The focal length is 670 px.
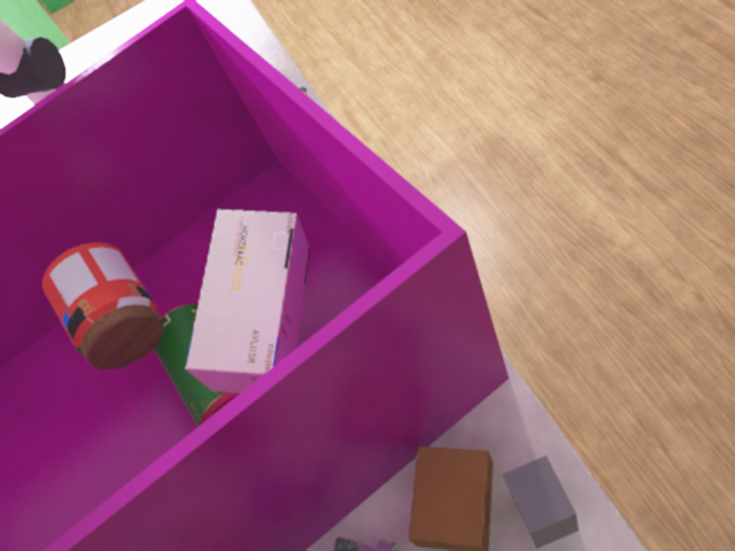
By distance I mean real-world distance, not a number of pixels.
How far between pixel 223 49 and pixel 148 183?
0.587ft

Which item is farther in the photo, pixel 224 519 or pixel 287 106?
pixel 287 106

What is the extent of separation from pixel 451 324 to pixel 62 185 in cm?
42.8

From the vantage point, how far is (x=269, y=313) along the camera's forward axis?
514mm

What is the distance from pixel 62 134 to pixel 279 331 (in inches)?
11.94

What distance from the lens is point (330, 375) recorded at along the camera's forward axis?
406 mm

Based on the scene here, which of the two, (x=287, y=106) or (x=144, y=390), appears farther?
(x=144, y=390)

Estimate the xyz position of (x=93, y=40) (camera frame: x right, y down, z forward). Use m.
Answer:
(-0.437, -0.375, 1.070)

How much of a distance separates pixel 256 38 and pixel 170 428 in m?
0.569

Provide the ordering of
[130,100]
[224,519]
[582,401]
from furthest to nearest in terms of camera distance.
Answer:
[582,401], [130,100], [224,519]

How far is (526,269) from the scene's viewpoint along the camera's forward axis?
1.508 metres

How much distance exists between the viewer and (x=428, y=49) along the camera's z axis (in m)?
1.995

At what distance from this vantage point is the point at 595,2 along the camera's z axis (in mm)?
1896

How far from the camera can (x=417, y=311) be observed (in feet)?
1.375

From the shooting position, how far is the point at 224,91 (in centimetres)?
69.8

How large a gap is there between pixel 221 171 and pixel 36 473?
0.365 meters

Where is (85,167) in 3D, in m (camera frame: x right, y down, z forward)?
(-0.278, -0.107, 0.660)

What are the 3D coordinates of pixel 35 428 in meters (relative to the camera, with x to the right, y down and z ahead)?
(-0.342, 0.158, 0.689)

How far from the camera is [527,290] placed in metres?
1.479

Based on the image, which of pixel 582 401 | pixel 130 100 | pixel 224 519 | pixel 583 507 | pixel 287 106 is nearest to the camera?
pixel 224 519

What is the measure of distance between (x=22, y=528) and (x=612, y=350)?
3.596 ft

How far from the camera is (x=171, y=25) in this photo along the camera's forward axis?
0.624 meters

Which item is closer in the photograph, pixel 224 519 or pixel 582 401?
pixel 224 519
